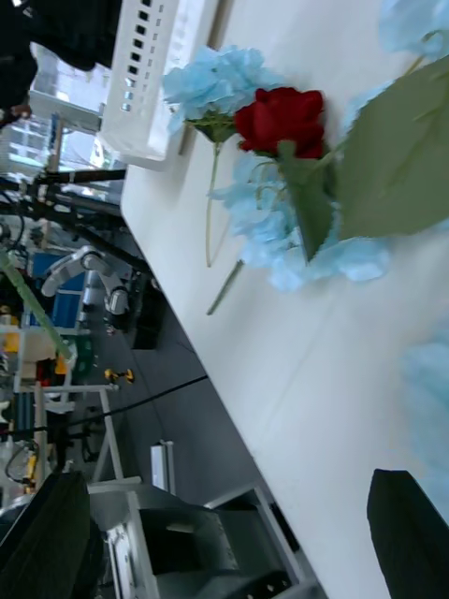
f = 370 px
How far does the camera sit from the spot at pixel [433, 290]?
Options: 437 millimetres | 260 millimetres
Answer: 260 millimetres
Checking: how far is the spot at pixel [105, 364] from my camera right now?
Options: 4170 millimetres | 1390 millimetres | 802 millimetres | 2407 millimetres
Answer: 4170 millimetres
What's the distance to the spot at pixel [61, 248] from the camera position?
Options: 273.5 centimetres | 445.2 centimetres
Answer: 445.2 centimetres
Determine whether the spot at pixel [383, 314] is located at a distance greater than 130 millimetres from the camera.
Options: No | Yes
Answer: Yes
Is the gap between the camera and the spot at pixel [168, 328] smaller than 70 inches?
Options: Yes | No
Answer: No
